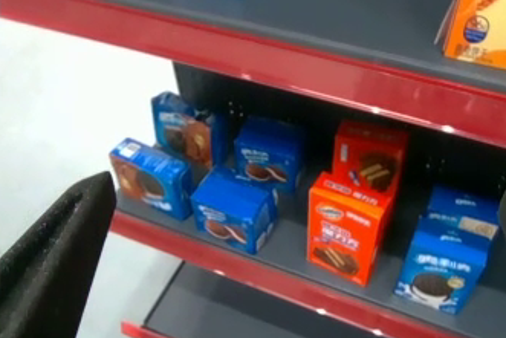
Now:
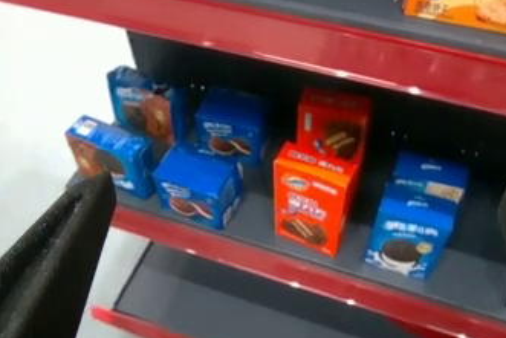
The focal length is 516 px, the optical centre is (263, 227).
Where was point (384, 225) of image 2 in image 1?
[416, 258]
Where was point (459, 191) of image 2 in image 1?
[493, 228]
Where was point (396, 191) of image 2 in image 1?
[430, 225]
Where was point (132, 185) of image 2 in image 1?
[170, 207]
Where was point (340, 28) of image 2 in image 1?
[379, 67]
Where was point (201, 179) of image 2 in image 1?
[236, 204]
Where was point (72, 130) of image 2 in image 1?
[116, 152]
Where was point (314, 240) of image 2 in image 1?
[345, 270]
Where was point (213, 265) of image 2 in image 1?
[242, 288]
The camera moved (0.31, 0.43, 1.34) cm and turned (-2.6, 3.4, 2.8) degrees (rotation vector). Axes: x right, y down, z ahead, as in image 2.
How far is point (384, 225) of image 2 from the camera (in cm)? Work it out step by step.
Same point in image 1: (416, 258)
Lens distortion: small
With the camera's turn undone = (416, 258) rotated by (2.6, -3.4, -2.8) degrees = (384, 228)
Shift in y = 228 − 225 = 3 px, too small to triangulate
Depth ≈ 69.3 cm
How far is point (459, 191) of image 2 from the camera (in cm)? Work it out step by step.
Same point in image 1: (493, 228)
Lens distortion: small
With the camera's turn undone = (493, 228) rotated by (2.6, -3.4, -2.8) degrees = (457, 195)
Shift in y = 195 − 191 = 4 px, too small to triangulate
Depth ≈ 68.9 cm
